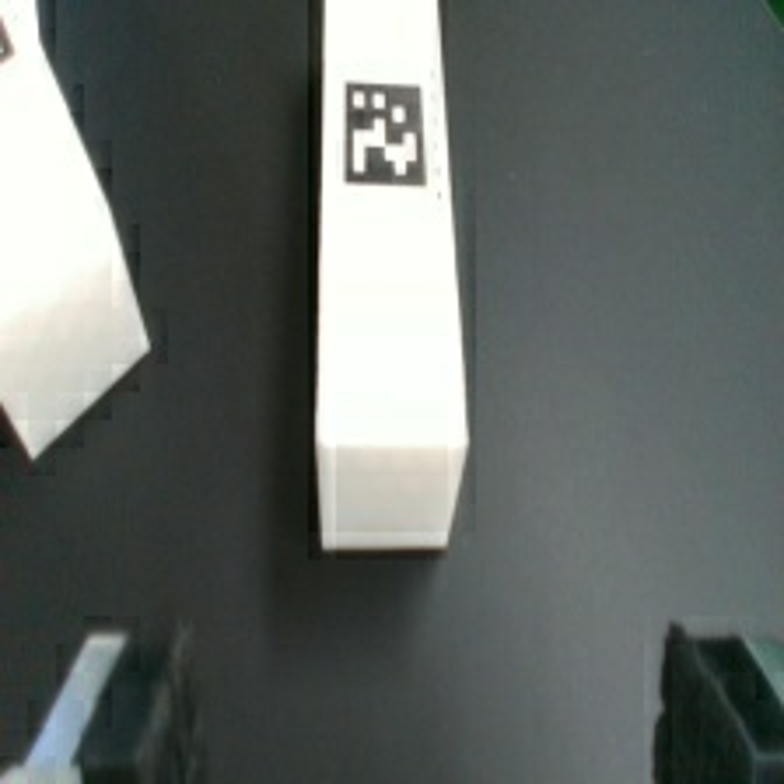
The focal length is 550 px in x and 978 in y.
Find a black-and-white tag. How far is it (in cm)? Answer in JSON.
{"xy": [383, 134], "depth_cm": 13.4}
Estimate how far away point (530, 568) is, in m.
0.14
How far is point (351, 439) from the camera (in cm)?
10.8
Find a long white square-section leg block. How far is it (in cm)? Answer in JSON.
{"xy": [393, 299], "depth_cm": 11.9}
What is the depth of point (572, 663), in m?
0.13
